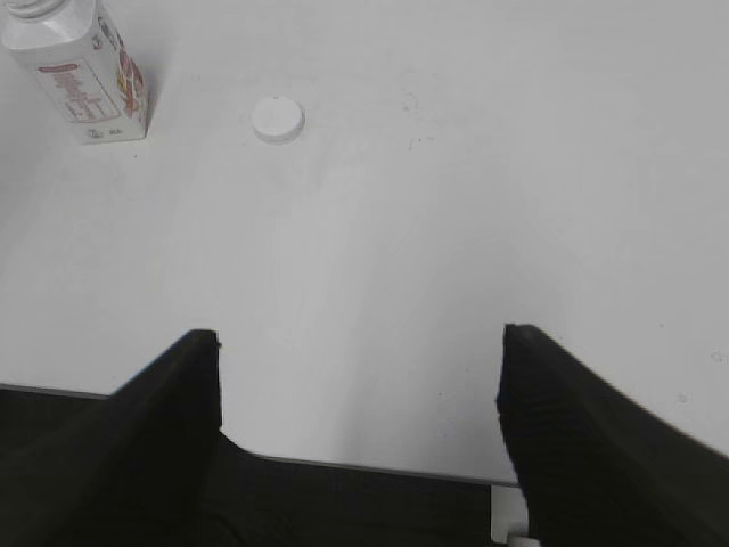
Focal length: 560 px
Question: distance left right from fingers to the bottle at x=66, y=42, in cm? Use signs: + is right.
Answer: -18.3

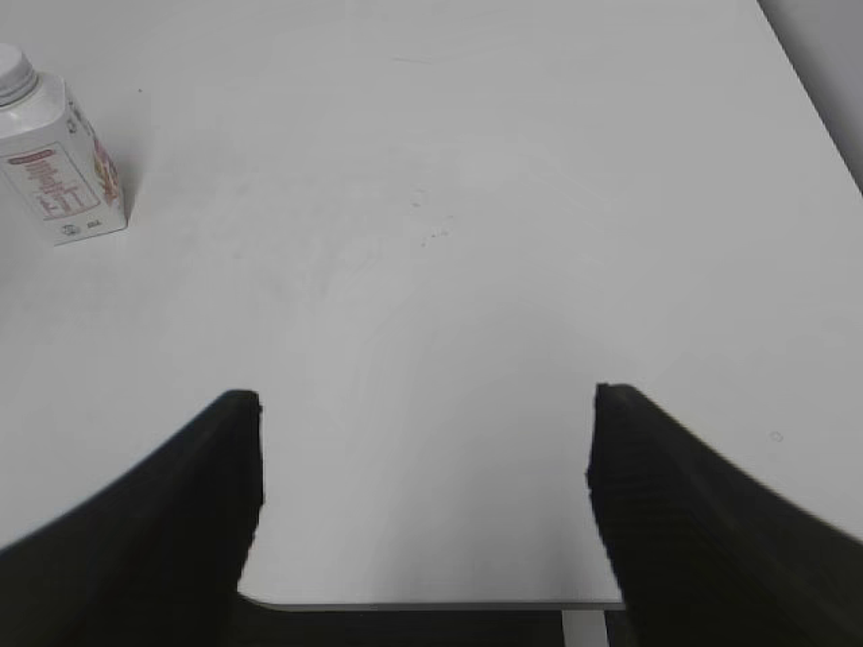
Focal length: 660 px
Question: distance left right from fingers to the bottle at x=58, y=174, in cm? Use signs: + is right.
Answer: -21.5

